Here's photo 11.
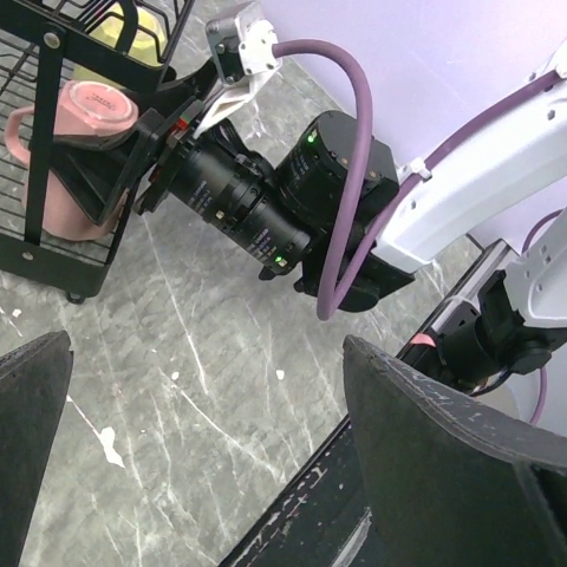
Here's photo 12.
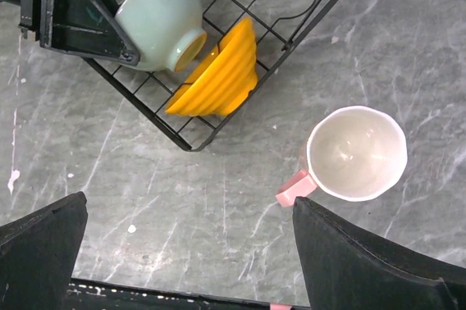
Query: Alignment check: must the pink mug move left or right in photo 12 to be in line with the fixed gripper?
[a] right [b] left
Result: [b]
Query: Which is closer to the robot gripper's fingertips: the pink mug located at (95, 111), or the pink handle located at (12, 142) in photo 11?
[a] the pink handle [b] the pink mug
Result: [b]
